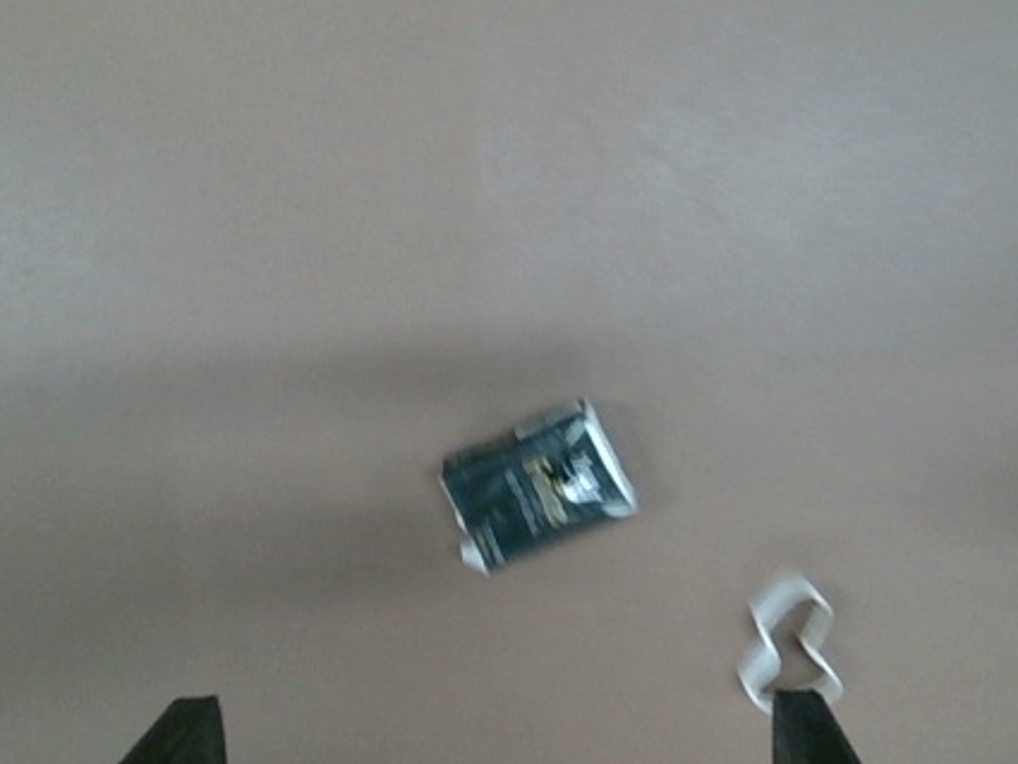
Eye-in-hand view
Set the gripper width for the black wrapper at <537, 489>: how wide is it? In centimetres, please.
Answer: 5.3 cm
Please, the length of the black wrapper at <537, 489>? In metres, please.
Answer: 0.076 m
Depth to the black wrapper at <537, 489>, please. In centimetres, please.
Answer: 41.3 cm
